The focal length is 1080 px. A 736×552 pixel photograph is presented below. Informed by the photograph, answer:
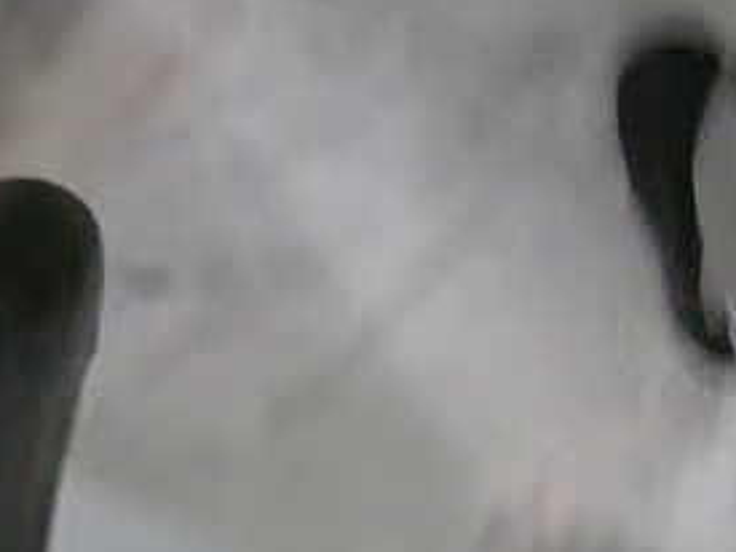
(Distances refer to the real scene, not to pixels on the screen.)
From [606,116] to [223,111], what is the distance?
0.698ft

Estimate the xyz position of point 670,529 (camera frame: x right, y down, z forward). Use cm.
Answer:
(18.0, 15.0, 65.8)

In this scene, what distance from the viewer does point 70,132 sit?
600mm

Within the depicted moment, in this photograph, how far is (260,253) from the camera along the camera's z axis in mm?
619

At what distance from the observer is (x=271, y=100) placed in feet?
1.954

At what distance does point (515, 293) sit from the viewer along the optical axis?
0.623 meters

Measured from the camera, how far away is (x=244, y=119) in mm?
598

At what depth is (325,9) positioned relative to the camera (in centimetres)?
58.1

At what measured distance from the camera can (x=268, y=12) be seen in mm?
581

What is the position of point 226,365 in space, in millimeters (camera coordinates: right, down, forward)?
(-83, 51, 638)

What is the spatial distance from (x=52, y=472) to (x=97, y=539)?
0.614 meters

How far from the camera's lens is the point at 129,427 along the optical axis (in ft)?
2.138

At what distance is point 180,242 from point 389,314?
0.127 metres

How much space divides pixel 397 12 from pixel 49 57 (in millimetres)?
195

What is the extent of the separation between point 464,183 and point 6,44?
0.875ft

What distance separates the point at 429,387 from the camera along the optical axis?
25.20 inches

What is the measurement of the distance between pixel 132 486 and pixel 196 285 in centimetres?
13.3

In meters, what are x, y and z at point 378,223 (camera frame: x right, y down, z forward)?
(0.006, -0.031, 0.613)
